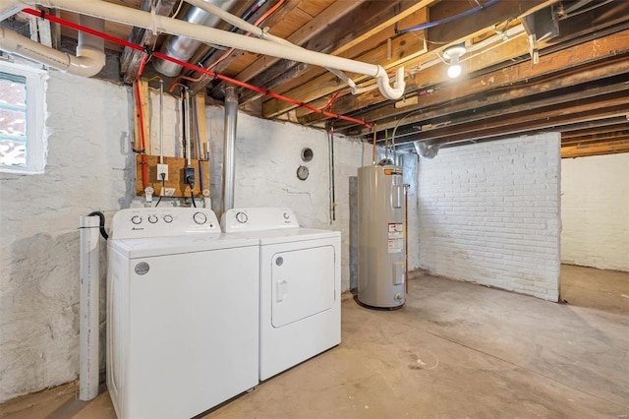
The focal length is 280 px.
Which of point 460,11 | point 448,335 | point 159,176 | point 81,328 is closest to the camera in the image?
point 460,11

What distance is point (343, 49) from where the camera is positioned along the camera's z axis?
1.63 metres

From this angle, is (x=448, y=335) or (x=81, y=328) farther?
(x=448, y=335)

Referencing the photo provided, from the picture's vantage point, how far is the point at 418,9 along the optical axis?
132 cm

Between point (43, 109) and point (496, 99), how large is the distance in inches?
128

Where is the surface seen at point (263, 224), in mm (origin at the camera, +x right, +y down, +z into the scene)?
(-426, 128, 2377)

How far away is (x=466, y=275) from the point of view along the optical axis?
4164 mm

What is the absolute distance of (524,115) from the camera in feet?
9.47

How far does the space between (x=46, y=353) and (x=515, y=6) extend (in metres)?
3.12

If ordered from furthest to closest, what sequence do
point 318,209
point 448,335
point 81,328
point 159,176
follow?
point 318,209, point 448,335, point 159,176, point 81,328

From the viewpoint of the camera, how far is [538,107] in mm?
2674

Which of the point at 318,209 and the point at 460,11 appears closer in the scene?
the point at 460,11

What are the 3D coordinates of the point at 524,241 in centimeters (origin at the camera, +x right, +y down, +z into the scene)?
(269, 41, 362)

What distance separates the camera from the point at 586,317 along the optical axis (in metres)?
2.87

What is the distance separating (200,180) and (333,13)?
149 cm

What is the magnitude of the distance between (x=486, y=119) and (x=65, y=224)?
3.89 meters

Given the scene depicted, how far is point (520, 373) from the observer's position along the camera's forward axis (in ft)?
6.25

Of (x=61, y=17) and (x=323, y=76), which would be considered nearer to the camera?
(x=61, y=17)

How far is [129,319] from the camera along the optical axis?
1320mm

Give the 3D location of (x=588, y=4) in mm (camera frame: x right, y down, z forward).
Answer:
(1265, -947, 1306)

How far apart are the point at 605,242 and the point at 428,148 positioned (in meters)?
3.89

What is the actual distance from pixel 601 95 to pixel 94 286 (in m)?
4.17

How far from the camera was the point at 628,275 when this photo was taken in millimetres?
4516
